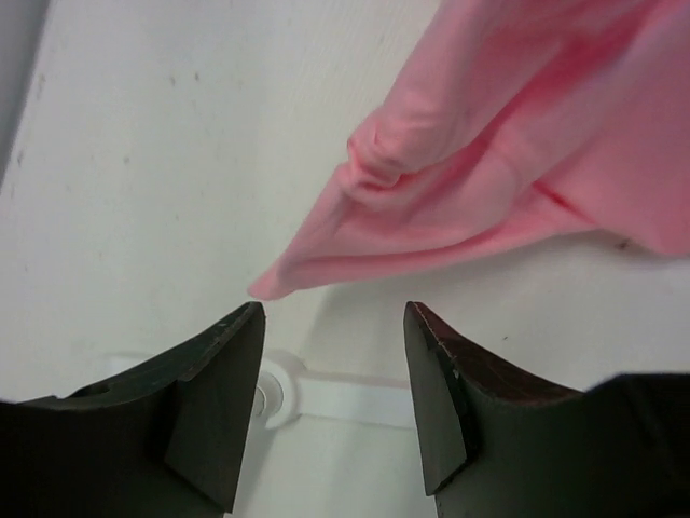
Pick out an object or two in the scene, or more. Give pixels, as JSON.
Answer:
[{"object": "t-shirt", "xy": [485, 162]}]

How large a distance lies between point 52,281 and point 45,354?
79 millimetres

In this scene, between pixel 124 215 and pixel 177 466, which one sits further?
pixel 124 215

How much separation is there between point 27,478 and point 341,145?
317 mm

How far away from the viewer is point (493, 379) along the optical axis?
77 mm

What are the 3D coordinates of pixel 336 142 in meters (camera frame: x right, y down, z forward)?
(-0.006, -0.092, 0.340)

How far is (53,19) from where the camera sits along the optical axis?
1.459 feet

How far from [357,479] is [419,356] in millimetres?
268

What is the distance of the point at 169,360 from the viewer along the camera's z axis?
0.303ft

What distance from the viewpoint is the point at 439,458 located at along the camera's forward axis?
9.2cm

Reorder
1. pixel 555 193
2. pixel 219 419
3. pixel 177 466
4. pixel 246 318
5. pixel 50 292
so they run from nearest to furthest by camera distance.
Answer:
pixel 177 466 < pixel 219 419 < pixel 246 318 < pixel 555 193 < pixel 50 292

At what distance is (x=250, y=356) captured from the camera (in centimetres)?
12.9

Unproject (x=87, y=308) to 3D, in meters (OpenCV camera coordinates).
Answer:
(-0.261, 0.052, 0.428)

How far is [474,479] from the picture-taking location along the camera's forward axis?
71mm

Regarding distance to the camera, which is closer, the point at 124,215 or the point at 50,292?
the point at 124,215

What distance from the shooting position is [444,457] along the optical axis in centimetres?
8.5

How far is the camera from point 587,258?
28.1cm

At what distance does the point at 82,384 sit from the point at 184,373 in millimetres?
433
